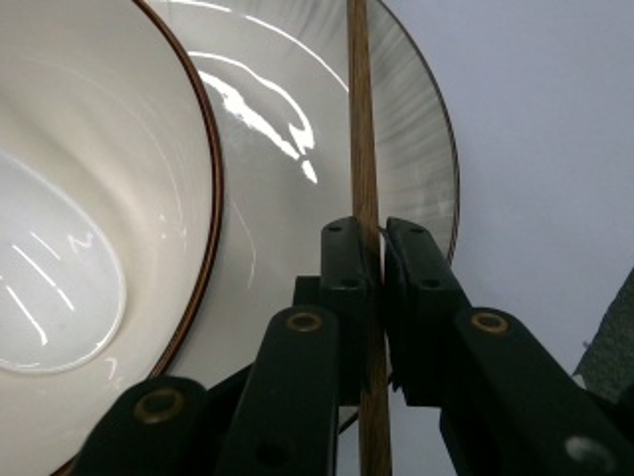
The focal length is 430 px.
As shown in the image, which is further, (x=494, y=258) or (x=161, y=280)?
(x=494, y=258)

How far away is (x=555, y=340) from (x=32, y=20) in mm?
183

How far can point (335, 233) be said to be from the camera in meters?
0.10

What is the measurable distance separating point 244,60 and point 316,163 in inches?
1.79

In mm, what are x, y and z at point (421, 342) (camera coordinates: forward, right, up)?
(77, 19, -19)

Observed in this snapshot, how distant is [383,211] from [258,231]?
4.2 centimetres

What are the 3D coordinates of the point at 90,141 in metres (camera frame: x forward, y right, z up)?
(0.130, -0.067, 0.028)

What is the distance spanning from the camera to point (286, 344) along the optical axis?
66 millimetres

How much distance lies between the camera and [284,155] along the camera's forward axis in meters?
0.15

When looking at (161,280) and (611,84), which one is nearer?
(161,280)

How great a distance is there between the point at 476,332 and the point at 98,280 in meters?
0.10

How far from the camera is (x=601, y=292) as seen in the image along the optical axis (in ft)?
0.51

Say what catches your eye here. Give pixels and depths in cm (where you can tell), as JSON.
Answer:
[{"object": "spoon", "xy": [14, 278], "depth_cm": 11.2}, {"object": "chopstick", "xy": [359, 119]}]

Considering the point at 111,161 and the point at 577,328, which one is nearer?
the point at 111,161

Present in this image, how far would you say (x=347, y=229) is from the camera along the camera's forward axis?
0.325 feet

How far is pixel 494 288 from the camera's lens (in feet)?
0.50

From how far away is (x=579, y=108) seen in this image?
0.561ft

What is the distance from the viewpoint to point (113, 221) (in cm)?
12.7
